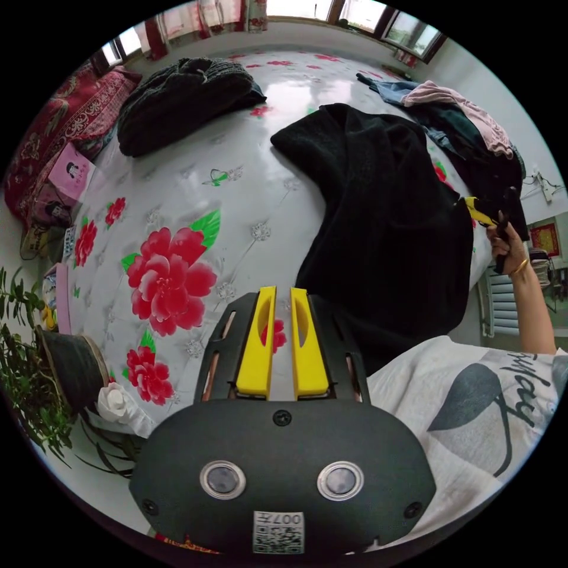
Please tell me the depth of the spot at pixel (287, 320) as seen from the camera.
~11.4 in.
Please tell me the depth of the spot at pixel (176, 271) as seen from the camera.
~11.0 in.
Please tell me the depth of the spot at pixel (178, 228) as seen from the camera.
~11.2 in.
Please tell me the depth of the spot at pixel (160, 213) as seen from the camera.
~11.2 in.
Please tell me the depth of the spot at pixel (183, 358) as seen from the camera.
~10.7 in.
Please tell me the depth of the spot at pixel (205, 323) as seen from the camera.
~11.0 in.
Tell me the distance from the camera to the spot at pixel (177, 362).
~10.7 in.
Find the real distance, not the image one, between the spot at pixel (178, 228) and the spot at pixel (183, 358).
~10.3 in.
